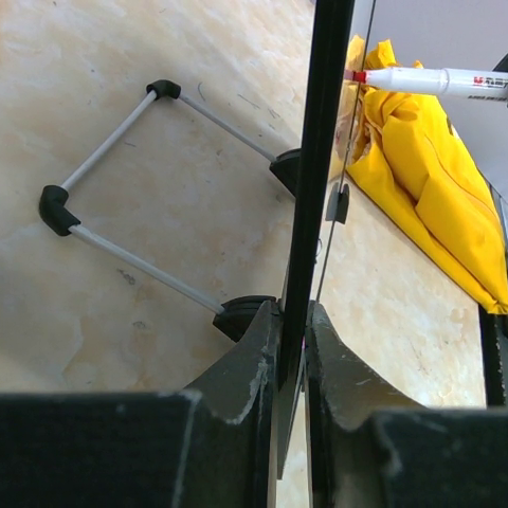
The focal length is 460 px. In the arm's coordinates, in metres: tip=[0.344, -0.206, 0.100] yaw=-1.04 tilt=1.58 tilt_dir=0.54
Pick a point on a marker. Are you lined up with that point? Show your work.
Marker: at (482, 85)
Spot straight below the gripper: (171, 403)
Gap right in the picture ≈ 0.028 m
Gap up in the picture ≈ 0.067 m
Picture right, in the arm's axes = (cos(yaw), sin(yaw)) = (cos(-1.04), sin(-1.04)) = (0.506, -0.862)
Picture up, in the arm's axes = (-sin(yaw), cos(yaw)) = (0.862, 0.506)
Move = gap right × picture right + gap up × picture up = 0.028 × (0.506, -0.862) + 0.067 × (0.862, 0.506) = (0.072, 0.010) m
Goal = tip + move = (0.344, -0.206) + (0.072, 0.010) = (0.416, -0.196) m
Distance to move = √(0.072² + 0.010²) = 0.073 m
Lined up (within 0.02 m)? 0.073 ≥ 0.02, so no
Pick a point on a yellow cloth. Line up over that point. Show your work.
Yellow cloth: at (414, 169)
Spot straight below the gripper: (171, 403)
Gap right in the picture ≈ 0.186 m
Gap up in the picture ≈ 0.268 m
Picture right, in the arm's axes = (cos(yaw), sin(yaw)) = (cos(-1.04), sin(-1.04)) = (0.506, -0.862)
Picture up, in the arm's axes = (-sin(yaw), cos(yaw)) = (0.862, 0.506)
Move = gap right × picture right + gap up × picture up = 0.186 × (0.506, -0.862) + 0.268 × (0.862, 0.506) = (0.325, -0.025) m
Goal = tip + move = (0.344, -0.206) + (0.325, -0.025) = (0.669, -0.231) m
Distance to move = √(0.325² + (-0.025)²) = 0.326 m
Lined up before the move (within 0.02 m)? 0.326 ≥ 0.02, so no
